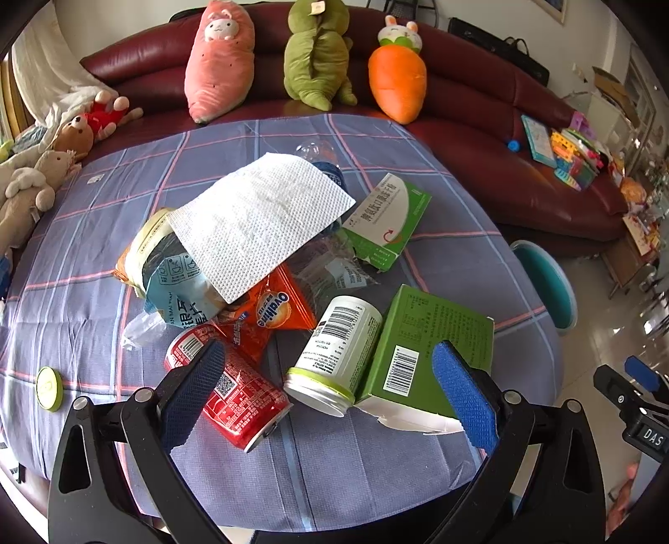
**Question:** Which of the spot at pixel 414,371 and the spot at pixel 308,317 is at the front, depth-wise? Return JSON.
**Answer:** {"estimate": "spot at pixel 414,371"}

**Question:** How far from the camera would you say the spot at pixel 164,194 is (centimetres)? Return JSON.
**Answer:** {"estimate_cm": 34.5}

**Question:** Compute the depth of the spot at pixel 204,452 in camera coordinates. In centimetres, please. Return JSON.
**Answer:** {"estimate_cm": 16.1}

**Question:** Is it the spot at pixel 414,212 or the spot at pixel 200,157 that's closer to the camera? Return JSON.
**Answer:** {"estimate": "spot at pixel 414,212"}

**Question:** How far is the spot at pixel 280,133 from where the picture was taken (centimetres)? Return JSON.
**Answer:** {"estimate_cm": 48.5}

